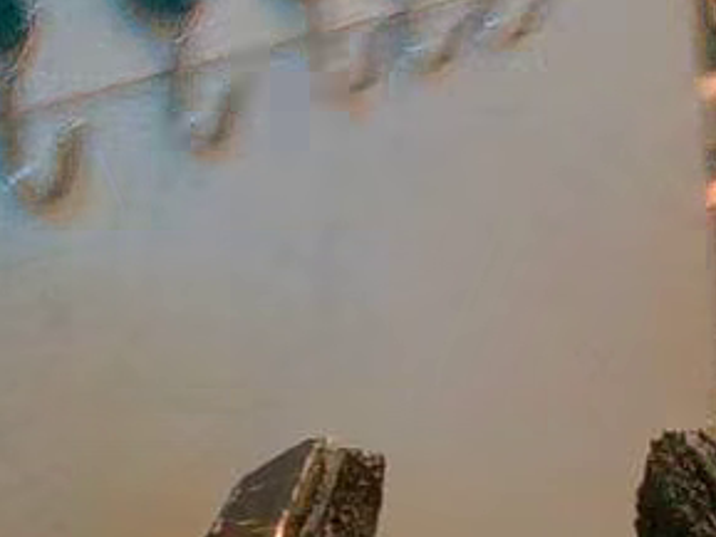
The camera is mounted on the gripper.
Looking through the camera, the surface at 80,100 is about 20 cm away.
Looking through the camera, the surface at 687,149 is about 44 cm away.
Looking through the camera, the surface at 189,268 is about 23 cm away.
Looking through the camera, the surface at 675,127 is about 43 cm away.
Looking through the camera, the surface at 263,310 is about 24 cm away.
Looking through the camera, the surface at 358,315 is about 27 cm away.
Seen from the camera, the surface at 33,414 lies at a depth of 19 cm.
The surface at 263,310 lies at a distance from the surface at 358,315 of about 4 cm.
